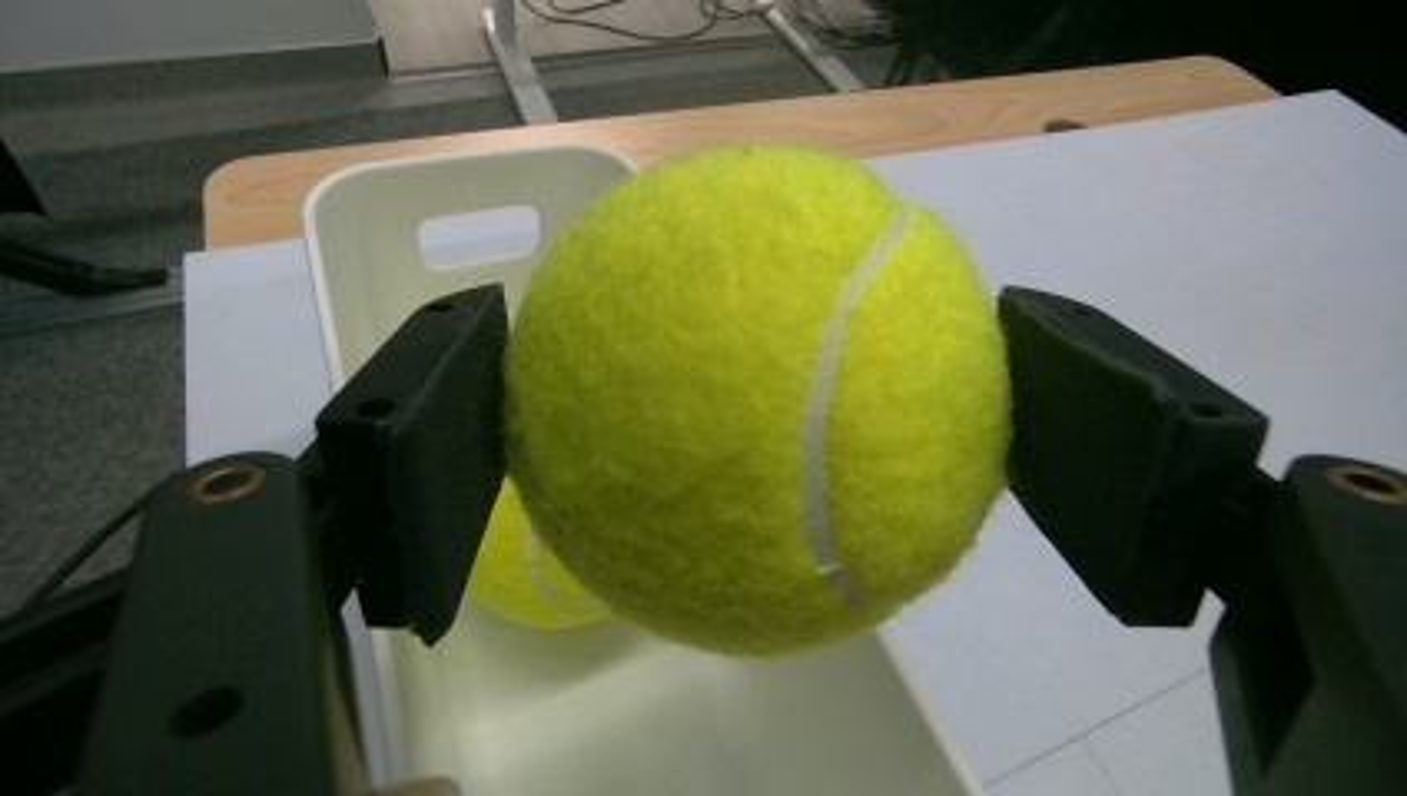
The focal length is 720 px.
[request] how wide the yellow-green tennis ball is?
[reply] ~6.7 centimeters
[request] depth from camera for the slot handle
[reply] ~33.8 centimeters
[request] What depth would a depth sensor at the camera report for the yellow-green tennis ball?
[reply] ~8.0 centimeters
